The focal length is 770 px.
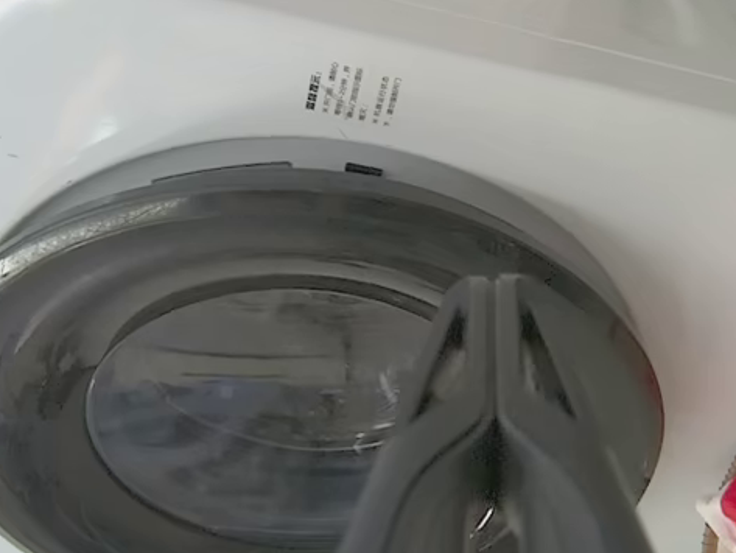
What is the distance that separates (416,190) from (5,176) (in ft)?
0.752

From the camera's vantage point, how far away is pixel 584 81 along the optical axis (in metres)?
0.397

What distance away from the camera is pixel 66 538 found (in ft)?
1.970

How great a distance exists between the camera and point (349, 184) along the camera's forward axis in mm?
402

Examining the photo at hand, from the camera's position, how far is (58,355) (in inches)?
19.35

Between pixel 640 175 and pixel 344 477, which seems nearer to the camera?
pixel 640 175

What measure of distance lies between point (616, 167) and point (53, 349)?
0.349 meters

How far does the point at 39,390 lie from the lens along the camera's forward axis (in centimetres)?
50.5

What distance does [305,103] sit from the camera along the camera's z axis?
0.410 metres

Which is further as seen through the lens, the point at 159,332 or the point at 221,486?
the point at 221,486

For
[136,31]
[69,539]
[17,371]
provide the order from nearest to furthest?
[136,31] → [17,371] → [69,539]

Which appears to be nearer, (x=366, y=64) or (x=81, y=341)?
(x=366, y=64)

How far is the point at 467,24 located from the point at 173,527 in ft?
1.506

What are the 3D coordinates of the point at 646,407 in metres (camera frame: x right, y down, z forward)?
(0.182, 0.086, 0.491)

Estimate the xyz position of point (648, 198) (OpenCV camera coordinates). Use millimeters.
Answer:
(164, -47, 435)

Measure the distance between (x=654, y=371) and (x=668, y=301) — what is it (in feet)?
0.211

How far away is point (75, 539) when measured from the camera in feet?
1.987

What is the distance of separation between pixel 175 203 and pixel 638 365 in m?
0.291

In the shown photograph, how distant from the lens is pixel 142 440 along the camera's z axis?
23.44 inches

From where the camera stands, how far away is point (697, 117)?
15.81 inches

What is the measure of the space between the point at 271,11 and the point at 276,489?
1.407 ft

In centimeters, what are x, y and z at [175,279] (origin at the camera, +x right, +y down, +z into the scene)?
(-11.0, 0.0, 46.0)

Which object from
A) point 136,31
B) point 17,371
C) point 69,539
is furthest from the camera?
point 69,539
